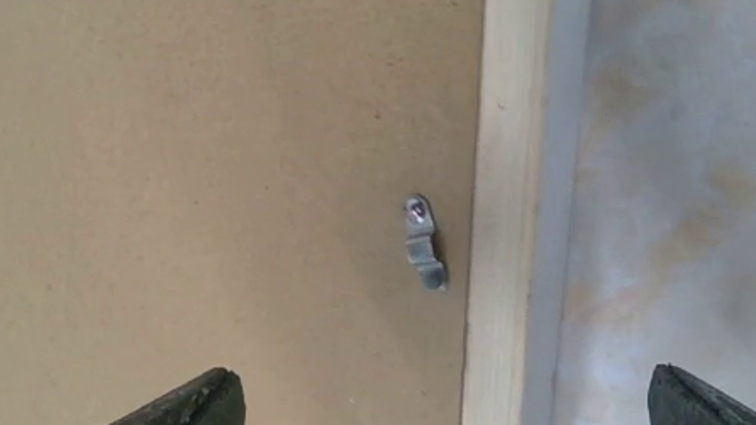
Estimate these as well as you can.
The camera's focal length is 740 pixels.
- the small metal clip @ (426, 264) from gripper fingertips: 4.9 cm
